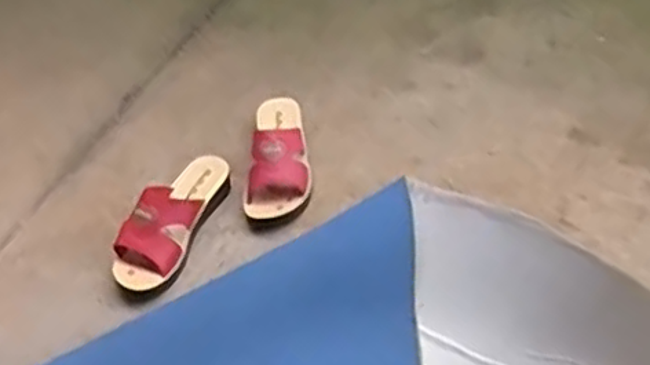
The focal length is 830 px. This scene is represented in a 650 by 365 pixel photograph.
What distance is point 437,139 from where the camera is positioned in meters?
1.171

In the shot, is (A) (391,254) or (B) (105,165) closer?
(A) (391,254)

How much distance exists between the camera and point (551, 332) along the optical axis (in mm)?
892

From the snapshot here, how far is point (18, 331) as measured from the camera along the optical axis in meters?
0.993

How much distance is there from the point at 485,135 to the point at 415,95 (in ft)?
0.427

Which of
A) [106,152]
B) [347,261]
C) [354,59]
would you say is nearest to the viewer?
[347,261]

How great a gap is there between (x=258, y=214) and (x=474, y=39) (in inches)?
19.78

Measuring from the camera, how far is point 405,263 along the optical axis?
37.29 inches

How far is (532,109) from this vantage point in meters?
1.204

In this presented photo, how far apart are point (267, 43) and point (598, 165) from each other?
1.862 feet

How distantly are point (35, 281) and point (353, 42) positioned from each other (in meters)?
0.628

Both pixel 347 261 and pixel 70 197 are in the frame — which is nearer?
pixel 347 261

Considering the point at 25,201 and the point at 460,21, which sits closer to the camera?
the point at 25,201

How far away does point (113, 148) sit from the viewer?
1190mm

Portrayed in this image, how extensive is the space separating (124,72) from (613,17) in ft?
2.642

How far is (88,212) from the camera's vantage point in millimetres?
1107

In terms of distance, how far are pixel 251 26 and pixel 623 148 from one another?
2.093ft

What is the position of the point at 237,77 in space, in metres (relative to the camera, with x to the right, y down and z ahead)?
(-0.142, -0.169, 1.328)

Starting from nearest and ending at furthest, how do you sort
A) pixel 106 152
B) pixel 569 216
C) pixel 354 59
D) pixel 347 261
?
pixel 347 261, pixel 569 216, pixel 106 152, pixel 354 59

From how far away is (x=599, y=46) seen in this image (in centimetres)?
131.5

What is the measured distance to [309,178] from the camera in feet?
3.623

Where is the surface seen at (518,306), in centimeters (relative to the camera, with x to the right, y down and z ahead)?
(21.0, 13.5, 91.7)

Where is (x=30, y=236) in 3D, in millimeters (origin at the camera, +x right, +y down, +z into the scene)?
(-395, 72, 1093)
